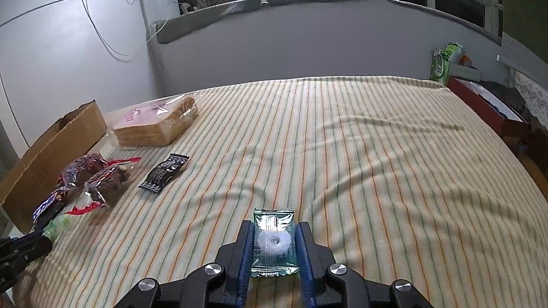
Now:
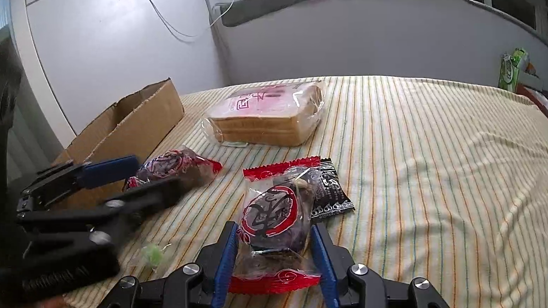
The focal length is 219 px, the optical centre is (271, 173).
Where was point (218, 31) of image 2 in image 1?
[153, 48]
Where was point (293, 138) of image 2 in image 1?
[161, 139]
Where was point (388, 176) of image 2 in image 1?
[216, 160]
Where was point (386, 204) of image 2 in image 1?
[203, 181]
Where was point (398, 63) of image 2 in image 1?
[318, 67]
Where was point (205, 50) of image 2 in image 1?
[140, 67]
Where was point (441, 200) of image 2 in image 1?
[255, 175]
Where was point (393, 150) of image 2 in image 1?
[233, 140]
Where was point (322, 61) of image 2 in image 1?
[245, 71]
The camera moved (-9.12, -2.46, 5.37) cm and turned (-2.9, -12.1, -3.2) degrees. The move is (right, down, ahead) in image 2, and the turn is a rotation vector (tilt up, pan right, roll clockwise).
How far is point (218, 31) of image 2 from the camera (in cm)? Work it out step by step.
Same point in image 1: (153, 48)
Lens distortion: too large to triangulate
Depth by eye ≈ 64.9 cm
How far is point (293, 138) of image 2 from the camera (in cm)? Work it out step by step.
Same point in image 1: (161, 139)
Lens distortion: too large to triangulate
Depth by eye ≈ 18.5 cm
